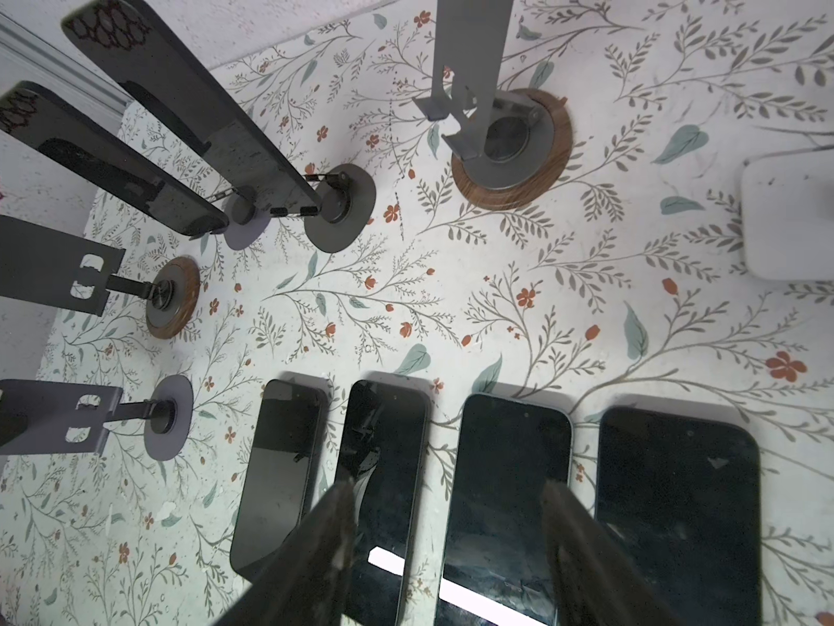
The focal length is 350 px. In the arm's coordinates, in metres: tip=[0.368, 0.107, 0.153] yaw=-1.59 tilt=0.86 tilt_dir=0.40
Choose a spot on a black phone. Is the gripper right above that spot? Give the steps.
Black phone: at (676, 507)
Spot straight below the gripper: (538, 455)
Gap right in the picture ≈ 0.067 m
Gap up in the picture ≈ -0.021 m
Picture right, in the arm's axes = (cos(yaw), sin(yaw)) = (cos(-1.59), sin(-1.59)) = (-0.019, -1.000)
Picture up, in the arm's axes = (-sin(yaw), cos(yaw)) = (1.000, -0.019)
Move = gap right · picture right + gap up · picture up = 0.067 · (-0.019, -1.000) + (-0.021) · (1.000, -0.019) = (-0.022, -0.067) m
Target = tip + move = (0.368, 0.107) + (-0.022, -0.067) = (0.346, 0.040) m
Distance to move = √((-0.022)² + (-0.067)²) = 0.071 m
Lined up (within 0.02 m)? 0.071 ≥ 0.02, so no
